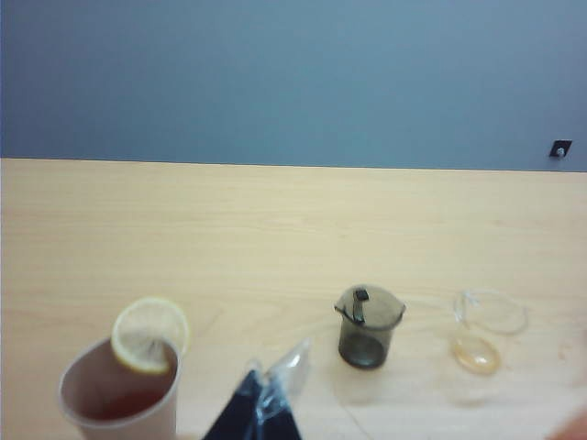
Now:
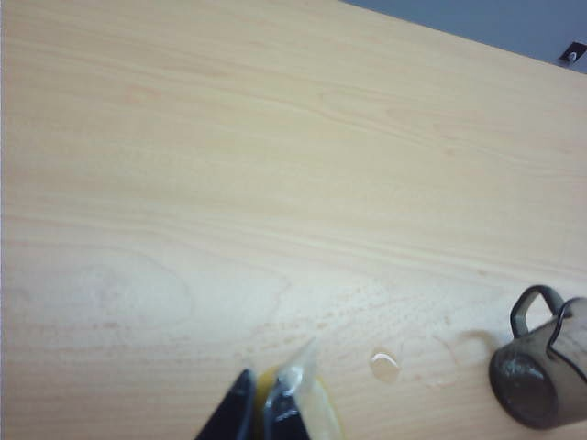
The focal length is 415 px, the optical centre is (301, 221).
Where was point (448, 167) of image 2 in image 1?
[341, 244]
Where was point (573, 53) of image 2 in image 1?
[560, 149]
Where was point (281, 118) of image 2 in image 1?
[233, 235]
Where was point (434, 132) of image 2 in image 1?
[335, 226]
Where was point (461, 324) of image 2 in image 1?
[328, 322]
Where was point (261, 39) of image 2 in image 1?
[228, 197]
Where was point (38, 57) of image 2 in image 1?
[106, 228]
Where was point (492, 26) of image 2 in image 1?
[472, 146]
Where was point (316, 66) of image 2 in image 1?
[260, 204]
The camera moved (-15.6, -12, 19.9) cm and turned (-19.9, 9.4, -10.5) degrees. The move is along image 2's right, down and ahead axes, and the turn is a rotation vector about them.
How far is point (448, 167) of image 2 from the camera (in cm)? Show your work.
Same point in image 1: (341, 244)
Lens distortion: small
With the camera's turn undone = (341, 244) rotated by (19.9, -9.4, 10.5) degrees = (281, 98)
Disparity in x = 281 - 448 = -167 px
Pixels from centre = 281 - 301 = -20 px
Depth = (focal length * move right - pixels from centre * move ahead) / disparity = (415 * (-15.6) - (-20) * 19.9) / (-167) = (-6474 - (-398)) / (-167) = -6076 / (-167) = 36.4 cm
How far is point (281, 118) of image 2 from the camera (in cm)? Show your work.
Same point in image 1: (233, 235)
Lens distortion: small
With the camera's turn undone = (233, 235) rotated by (19.9, -9.4, 10.5) degrees = (167, 63)
Disparity in x = 167 - 281 = -114 px
Pixels from centre = 167 - 301 = -134 px
Depth = (focal length * move right - pixels from centre * move ahead) / disparity = (415 * (-15.6) - (-134) * 19.9) / (-114) = (-6474 - (-2666.6)) / (-114) = -3807.4 / (-114) = 33.4 cm
